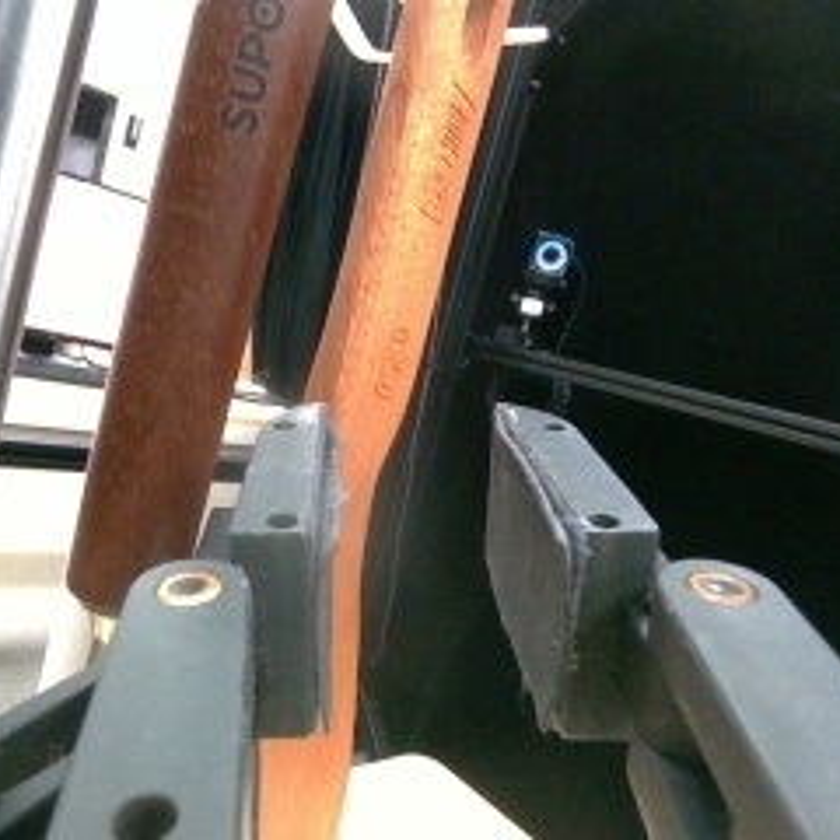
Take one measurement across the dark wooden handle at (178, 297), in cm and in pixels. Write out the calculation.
Real span ≈ 1.5 cm
Endpoints: (134, 286), (250, 315)
Apparent span = √((250 - 134)² + (315 - 286)²) = 120 px
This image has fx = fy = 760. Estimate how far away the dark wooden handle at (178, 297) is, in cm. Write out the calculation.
Distance from the camera = focal length × real span / apparent span = 760 × 1.5 / 120 = 9.5 cm
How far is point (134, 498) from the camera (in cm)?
10.0
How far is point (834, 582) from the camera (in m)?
1.03
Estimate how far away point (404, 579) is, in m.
1.55
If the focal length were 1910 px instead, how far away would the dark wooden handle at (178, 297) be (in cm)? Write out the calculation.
Distance from the camera = focal length × real span / apparent span = 1910 × 1.5 / 120 = 23.9 cm
